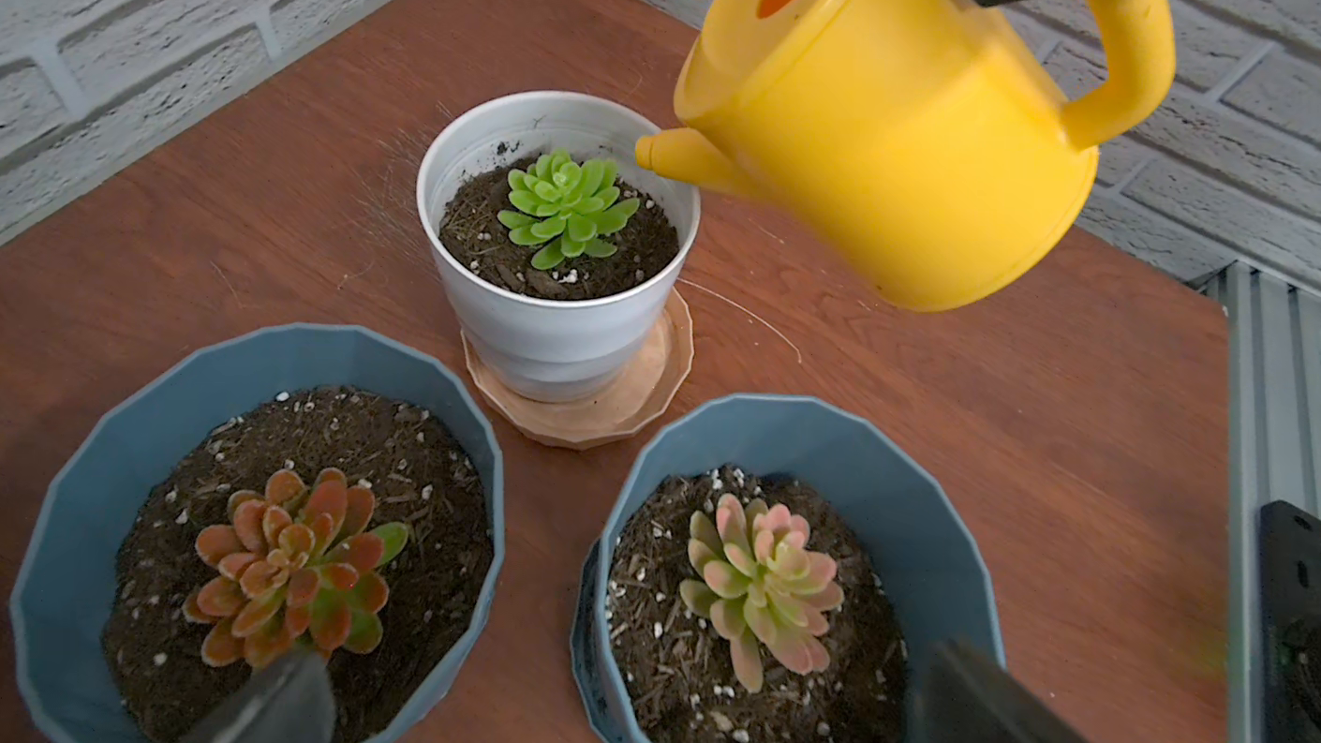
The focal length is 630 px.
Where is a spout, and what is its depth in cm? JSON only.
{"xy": [678, 153], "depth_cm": 23.4}
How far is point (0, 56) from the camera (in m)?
0.36
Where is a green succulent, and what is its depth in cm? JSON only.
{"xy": [566, 211], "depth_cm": 31.4}
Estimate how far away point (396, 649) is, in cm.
21.5
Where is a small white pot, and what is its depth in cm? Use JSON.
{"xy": [554, 348], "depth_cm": 29.5}
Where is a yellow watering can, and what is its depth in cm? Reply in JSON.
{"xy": [872, 106], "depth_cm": 17.9}
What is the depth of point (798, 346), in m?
0.42
